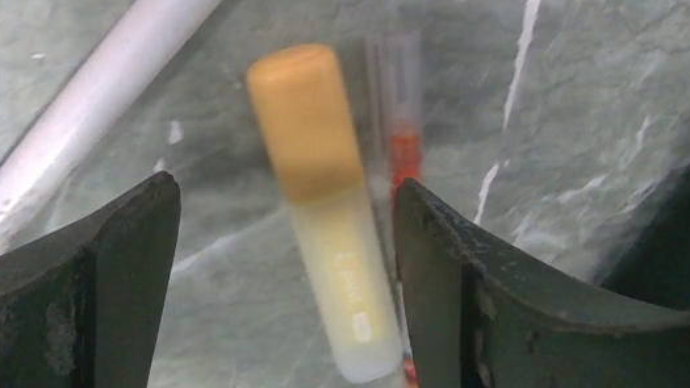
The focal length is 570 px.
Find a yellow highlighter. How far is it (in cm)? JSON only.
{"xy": [296, 87], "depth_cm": 14.2}
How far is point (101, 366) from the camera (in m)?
0.092
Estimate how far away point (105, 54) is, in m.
0.136
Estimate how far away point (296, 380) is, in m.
0.200
